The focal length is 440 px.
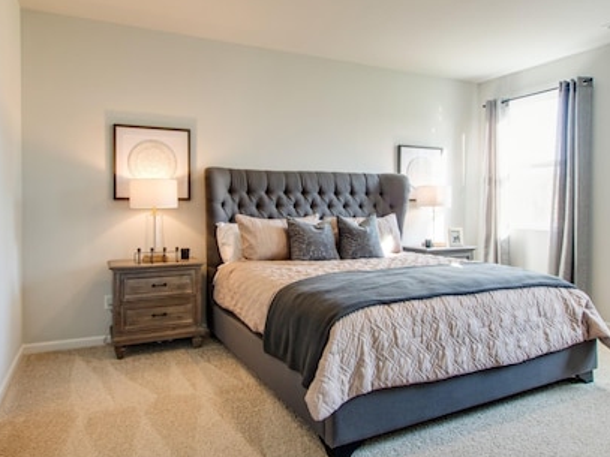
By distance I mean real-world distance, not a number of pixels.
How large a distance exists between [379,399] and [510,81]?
432 cm

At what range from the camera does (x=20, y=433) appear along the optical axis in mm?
2341

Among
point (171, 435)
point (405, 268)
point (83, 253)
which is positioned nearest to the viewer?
point (171, 435)

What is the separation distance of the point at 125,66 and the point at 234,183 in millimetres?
1351

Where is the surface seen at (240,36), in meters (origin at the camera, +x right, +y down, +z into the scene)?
(-0.58, -1.75, 3.93)

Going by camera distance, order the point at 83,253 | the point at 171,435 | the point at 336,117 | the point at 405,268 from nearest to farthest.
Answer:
the point at 171,435 → the point at 405,268 → the point at 83,253 → the point at 336,117

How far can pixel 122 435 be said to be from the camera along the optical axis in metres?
2.33

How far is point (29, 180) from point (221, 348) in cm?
201

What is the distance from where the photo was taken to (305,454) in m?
2.16

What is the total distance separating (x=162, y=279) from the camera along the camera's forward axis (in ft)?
11.5

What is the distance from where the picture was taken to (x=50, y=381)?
9.87 ft

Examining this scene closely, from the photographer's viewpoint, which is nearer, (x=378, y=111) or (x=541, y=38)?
(x=541, y=38)

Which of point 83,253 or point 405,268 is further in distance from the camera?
point 83,253

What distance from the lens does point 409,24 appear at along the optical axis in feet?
12.0

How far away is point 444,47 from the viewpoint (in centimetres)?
420

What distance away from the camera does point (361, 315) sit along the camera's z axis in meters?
2.16

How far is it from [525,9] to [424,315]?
261 cm

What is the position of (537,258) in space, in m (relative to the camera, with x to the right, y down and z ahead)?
(2.54, 0.32, 4.84)

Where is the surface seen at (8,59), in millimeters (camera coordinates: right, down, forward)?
(-2004, -1147, 2941)

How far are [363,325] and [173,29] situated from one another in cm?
309

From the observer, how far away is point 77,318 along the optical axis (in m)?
3.68

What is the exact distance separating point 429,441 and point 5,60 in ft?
11.2
